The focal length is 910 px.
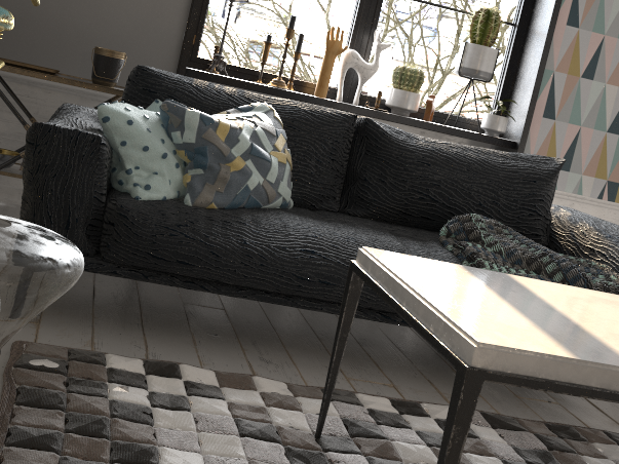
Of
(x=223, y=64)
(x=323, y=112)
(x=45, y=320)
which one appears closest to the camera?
(x=45, y=320)

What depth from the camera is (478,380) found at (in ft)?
5.18

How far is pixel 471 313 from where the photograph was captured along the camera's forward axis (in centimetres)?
179

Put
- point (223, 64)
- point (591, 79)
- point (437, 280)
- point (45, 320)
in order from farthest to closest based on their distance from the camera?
point (591, 79), point (223, 64), point (45, 320), point (437, 280)

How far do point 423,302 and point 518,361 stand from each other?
27cm

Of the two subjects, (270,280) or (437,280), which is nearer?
(437,280)

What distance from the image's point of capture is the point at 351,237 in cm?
298

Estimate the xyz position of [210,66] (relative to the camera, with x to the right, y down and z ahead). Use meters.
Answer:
(-0.48, -0.81, 4.37)

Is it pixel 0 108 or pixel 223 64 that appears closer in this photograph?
pixel 0 108

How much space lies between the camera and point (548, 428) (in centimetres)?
283

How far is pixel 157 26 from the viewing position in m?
4.18

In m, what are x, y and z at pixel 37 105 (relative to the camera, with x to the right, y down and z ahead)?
(-1.26, -0.59, 4.13)

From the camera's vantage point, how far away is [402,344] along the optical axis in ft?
11.2

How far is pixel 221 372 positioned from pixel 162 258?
37cm

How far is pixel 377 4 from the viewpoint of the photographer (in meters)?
4.59

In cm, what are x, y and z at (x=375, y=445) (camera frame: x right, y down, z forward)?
(16, 53, 235)

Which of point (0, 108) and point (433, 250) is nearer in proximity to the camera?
point (433, 250)

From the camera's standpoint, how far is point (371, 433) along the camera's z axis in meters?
2.41

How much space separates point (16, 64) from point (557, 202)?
282 centimetres

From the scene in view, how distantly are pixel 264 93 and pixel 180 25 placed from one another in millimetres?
641

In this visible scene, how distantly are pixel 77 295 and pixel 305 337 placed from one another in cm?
79

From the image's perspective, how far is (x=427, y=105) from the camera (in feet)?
15.1

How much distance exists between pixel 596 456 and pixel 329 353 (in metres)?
0.88
